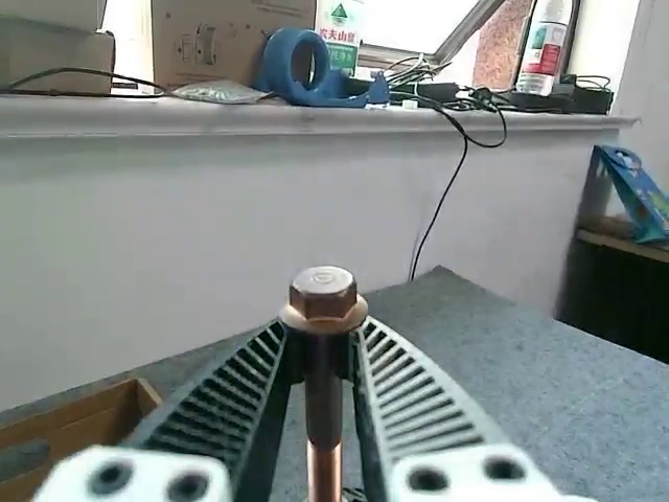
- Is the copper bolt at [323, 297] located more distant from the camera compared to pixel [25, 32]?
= no
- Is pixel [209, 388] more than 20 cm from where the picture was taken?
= no
